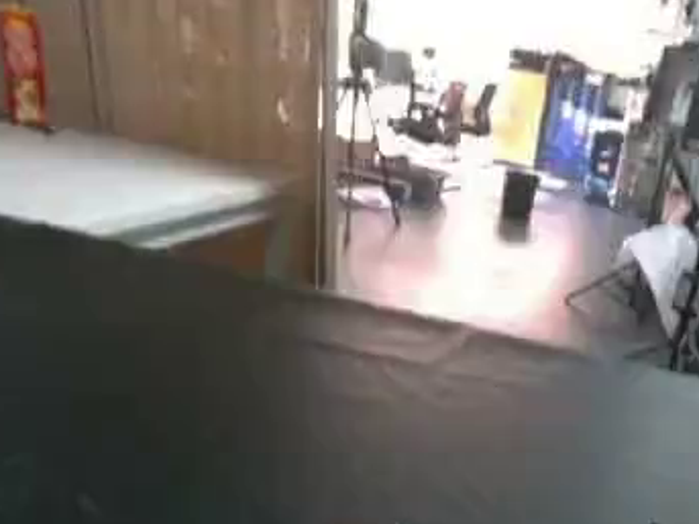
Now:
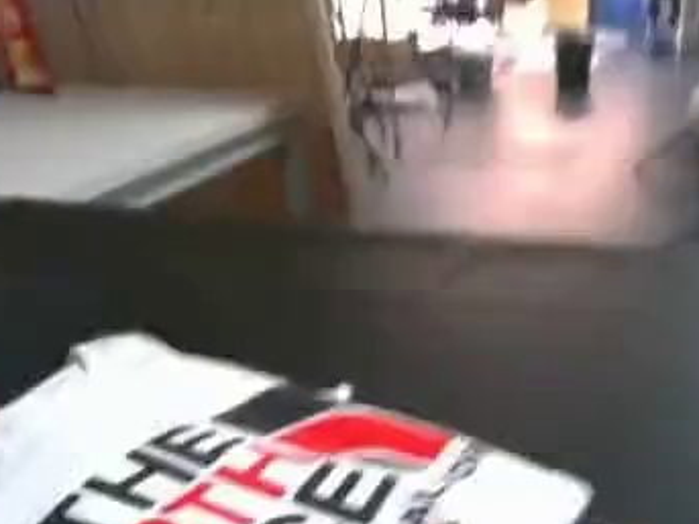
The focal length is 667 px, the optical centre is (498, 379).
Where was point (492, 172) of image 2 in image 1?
[438, 277]
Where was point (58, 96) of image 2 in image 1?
[56, 136]
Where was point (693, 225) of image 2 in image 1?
[618, 353]
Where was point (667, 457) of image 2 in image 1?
[630, 509]
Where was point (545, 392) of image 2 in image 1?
[535, 452]
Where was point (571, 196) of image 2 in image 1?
[505, 313]
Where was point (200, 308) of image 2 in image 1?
[234, 347]
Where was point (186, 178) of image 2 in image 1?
[184, 233]
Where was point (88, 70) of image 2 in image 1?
[85, 117]
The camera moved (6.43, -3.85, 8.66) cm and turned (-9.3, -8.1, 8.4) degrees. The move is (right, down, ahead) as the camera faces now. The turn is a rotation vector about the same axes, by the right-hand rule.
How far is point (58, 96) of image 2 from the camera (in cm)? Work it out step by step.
In image 1: (56, 136)
Lens distortion: too large to triangulate
Depth by eye ≈ 118.8 cm
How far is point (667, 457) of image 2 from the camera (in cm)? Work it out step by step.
In image 1: (630, 509)
Lens distortion: small
Corrected for the turn = (630, 509) rotated by (9.3, 8.1, -8.4) degrees = (739, 374)
Parallax in y = 374 - 457 = -83 px
Pixels from centre = 374 - 379 = -5 px
Depth = (focal length · move down - pixels from centre · move ahead) / parallax = (667 · (-3.85) - (-5) · 8.66) / (-83) = (-2567.95 - (-43.3)) / (-83) = -2524.65 / (-83) = 30.4 cm
